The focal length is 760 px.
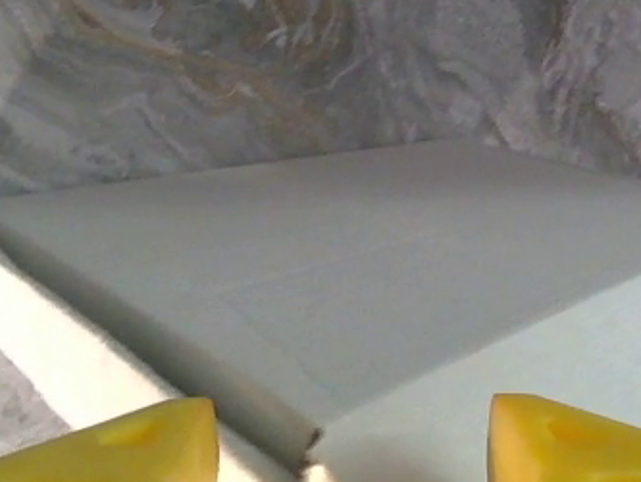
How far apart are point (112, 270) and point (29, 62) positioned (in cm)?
7.7

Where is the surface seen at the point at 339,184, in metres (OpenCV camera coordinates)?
(0.006, -0.017, 0.225)

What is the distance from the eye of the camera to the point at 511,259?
0.17 metres

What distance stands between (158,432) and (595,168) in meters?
0.38

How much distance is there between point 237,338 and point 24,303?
0.06 m

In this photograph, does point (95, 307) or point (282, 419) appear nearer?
point (282, 419)

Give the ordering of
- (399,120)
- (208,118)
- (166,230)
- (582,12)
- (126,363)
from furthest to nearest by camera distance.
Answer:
(582,12) → (399,120) → (208,118) → (166,230) → (126,363)

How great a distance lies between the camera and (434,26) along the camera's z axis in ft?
0.99

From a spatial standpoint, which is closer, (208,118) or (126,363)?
(126,363)

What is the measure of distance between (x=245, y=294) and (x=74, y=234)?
0.05m

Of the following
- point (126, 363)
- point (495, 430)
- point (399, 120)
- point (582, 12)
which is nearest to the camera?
point (495, 430)

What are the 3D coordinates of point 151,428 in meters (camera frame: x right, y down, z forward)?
(-0.018, 0.020, 0.084)

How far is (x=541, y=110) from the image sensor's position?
368 millimetres

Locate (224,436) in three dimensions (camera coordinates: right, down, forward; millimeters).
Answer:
(-14, 27, 111)

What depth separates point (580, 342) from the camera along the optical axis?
0.14 m

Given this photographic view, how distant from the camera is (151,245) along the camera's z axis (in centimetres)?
16.5

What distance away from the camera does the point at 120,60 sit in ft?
0.70

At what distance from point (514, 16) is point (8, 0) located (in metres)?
0.23

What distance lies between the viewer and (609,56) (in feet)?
1.33

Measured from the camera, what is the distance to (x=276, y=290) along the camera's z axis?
0.14 meters

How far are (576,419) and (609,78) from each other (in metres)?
0.37

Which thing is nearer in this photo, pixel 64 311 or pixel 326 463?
pixel 326 463

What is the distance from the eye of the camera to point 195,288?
0.14 meters
